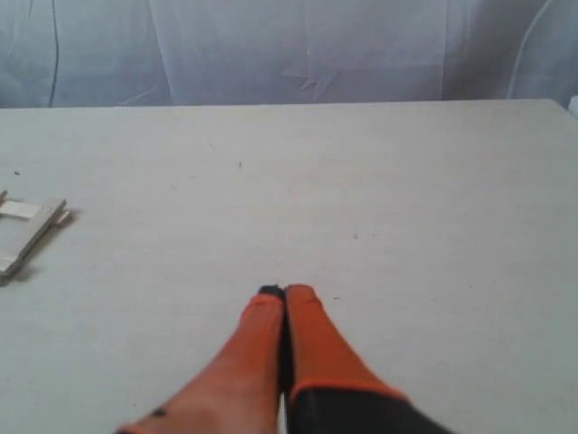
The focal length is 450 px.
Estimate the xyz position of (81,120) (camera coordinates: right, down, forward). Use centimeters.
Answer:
(-29.9, -14.0, 65.0)

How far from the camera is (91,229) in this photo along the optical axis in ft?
1.454

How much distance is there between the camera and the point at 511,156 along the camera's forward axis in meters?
0.530

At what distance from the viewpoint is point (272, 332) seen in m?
0.092

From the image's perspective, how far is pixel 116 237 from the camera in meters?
0.433

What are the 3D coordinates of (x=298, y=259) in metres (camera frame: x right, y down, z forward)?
(0.008, 0.037, 0.399)

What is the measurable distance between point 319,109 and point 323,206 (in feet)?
0.805

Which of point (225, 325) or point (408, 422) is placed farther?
point (225, 325)

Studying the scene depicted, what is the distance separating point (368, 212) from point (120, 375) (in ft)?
0.863

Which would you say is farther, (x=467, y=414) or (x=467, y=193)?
(x=467, y=193)

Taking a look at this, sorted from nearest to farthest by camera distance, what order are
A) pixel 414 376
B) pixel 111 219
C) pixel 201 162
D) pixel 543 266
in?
pixel 414 376 → pixel 543 266 → pixel 111 219 → pixel 201 162

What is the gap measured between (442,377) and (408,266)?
0.106 meters

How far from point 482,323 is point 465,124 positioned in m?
0.344

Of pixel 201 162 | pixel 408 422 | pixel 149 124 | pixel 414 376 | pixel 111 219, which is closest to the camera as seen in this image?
pixel 408 422

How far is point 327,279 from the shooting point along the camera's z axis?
1.241ft

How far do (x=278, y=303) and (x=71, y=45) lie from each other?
800 mm

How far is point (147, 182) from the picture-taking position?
1.674 feet

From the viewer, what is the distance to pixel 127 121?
64.2 cm

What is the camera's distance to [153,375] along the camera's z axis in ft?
1.024

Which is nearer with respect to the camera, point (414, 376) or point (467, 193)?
point (414, 376)

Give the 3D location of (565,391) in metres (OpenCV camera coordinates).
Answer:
(0.176, 0.111, 0.294)

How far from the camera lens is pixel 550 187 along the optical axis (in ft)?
1.562

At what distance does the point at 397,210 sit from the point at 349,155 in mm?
119
